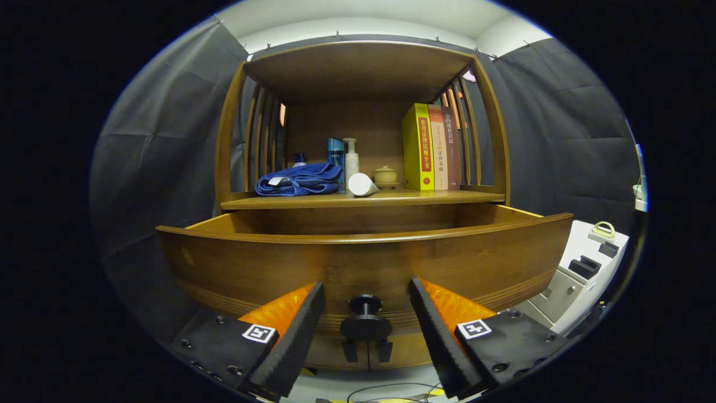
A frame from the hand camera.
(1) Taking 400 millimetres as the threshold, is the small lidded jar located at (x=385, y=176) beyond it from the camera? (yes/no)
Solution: Yes
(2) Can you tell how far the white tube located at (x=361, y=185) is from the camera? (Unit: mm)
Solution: 312
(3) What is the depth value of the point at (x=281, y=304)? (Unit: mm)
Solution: 101
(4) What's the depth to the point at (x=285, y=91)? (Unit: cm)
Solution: 48.6
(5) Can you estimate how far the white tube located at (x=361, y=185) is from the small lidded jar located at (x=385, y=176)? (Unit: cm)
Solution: 27.9
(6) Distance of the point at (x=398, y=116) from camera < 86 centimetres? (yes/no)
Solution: Yes
